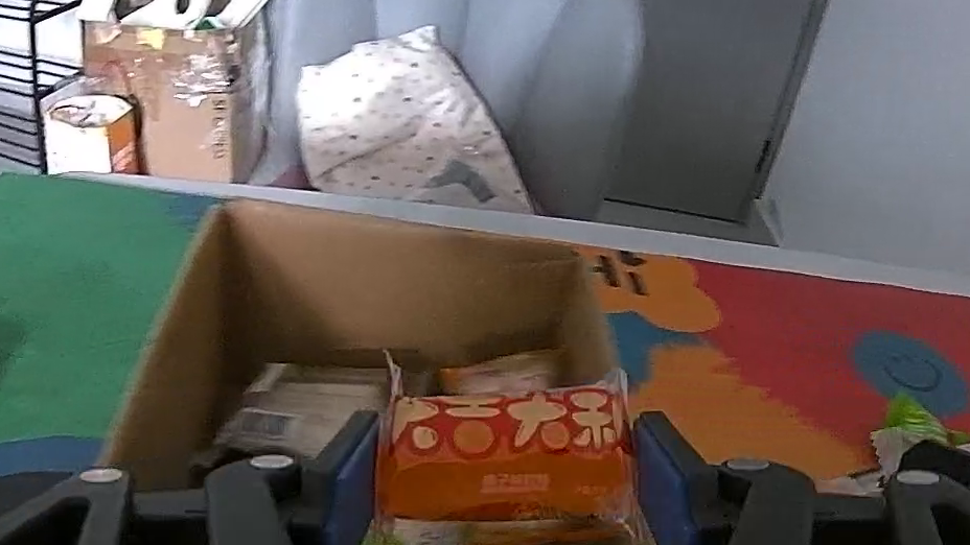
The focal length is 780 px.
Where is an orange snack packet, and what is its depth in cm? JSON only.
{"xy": [459, 456], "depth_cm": 13.5}
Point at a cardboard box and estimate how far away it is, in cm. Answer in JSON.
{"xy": [273, 282], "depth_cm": 31.5}
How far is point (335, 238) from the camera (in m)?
0.309
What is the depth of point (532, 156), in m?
1.035
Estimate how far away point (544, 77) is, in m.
1.017
